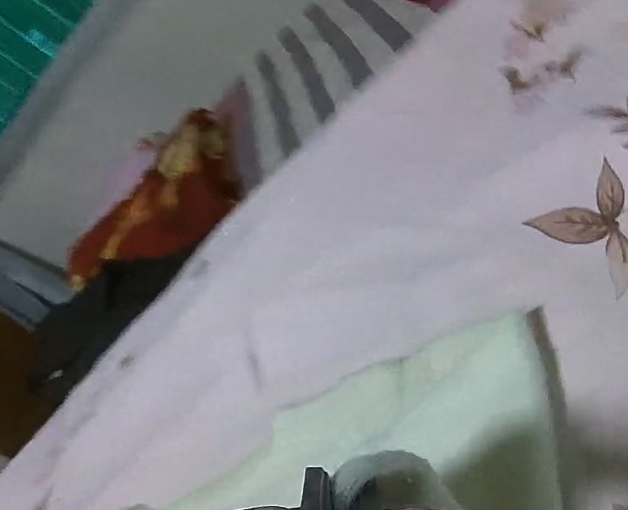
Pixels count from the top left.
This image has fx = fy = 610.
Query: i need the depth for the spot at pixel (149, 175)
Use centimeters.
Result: 148.2 cm.
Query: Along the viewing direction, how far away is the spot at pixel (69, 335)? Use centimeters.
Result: 118.6 cm.
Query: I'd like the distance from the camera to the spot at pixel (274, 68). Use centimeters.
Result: 156.8 cm.
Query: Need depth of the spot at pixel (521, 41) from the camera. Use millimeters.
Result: 331 mm.
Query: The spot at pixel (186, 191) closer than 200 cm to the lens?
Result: Yep.
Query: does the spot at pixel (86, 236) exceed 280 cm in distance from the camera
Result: Nope.
